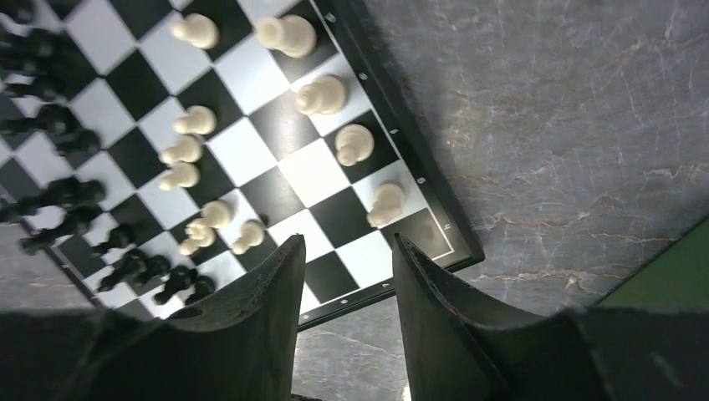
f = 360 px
To line up with the board at (141, 75), the gripper should sidestep left.
In image terms, the vertical direction the black pawn at (183, 275) must move to reach the board at (141, 75) is up.
In the image, the sideways direction away from the black pawn at (183, 275) for the gripper is right.
